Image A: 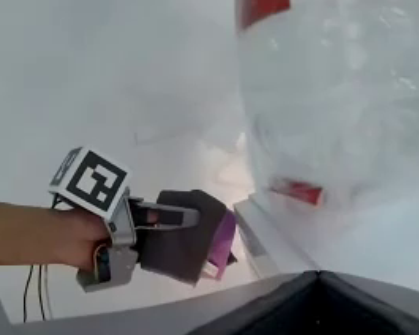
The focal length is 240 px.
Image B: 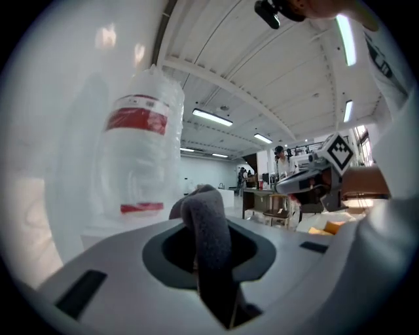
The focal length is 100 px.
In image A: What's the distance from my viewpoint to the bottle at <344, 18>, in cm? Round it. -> 14
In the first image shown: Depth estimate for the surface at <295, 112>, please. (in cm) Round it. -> 19
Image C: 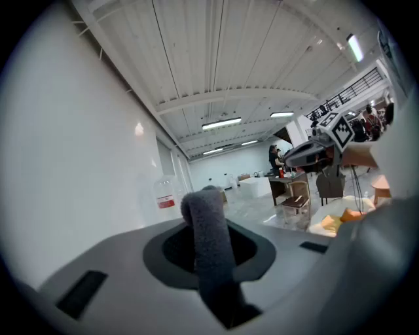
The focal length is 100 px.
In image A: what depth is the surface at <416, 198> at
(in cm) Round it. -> 20
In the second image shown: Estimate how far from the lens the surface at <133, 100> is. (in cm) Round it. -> 19
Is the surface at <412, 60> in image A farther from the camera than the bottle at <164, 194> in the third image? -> Nope
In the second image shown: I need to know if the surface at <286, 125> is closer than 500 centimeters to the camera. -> Yep
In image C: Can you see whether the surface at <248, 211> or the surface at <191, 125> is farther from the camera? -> surface at <191, 125>
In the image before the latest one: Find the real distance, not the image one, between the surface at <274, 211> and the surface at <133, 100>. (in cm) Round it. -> 193
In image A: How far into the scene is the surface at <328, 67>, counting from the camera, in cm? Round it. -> 16
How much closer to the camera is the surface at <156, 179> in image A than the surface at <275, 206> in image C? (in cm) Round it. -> 146
